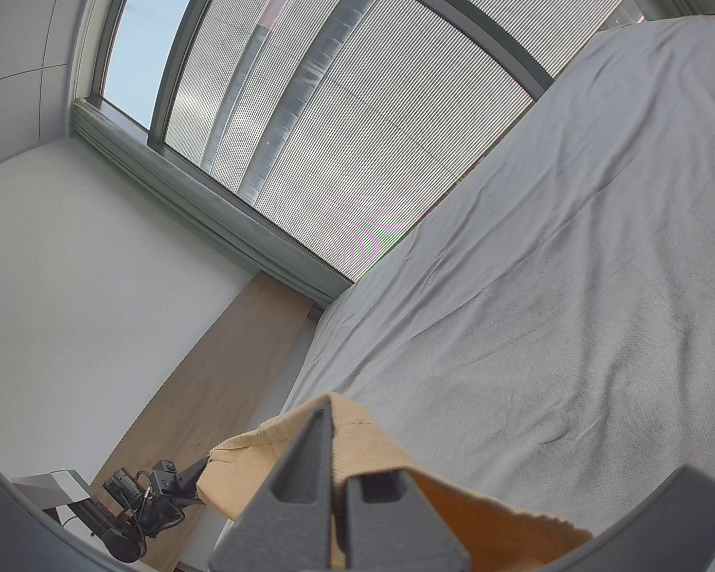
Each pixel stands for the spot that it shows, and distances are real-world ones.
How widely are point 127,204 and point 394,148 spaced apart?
5.440 ft

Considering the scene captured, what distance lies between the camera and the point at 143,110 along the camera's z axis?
115.1cm

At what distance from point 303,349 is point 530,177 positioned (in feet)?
4.085

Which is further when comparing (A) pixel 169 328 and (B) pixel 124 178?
(B) pixel 124 178

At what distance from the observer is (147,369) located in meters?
0.838

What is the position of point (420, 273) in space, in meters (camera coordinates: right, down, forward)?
(0.192, -0.037, 0.770)

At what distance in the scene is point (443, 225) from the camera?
84.3 centimetres

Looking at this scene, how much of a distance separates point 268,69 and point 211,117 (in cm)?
45.3

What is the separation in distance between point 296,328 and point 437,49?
151.8cm

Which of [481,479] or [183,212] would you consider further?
[183,212]

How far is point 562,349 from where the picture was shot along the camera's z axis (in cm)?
26.5

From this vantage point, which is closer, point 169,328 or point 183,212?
point 169,328

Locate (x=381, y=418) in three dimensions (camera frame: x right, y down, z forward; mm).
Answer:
(52, 271, 488)

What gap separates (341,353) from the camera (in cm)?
89.1

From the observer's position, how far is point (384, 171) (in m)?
1.140

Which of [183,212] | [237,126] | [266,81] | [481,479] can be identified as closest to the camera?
[481,479]

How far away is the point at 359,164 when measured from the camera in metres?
1.142

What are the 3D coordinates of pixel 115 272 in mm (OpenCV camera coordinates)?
(-1230, -54, 950)

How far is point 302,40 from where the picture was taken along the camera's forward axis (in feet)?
2.720

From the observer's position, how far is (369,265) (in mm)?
1448

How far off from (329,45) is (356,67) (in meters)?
0.165

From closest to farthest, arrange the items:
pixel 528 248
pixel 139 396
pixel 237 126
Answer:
pixel 528 248, pixel 139 396, pixel 237 126

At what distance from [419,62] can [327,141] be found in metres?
0.554
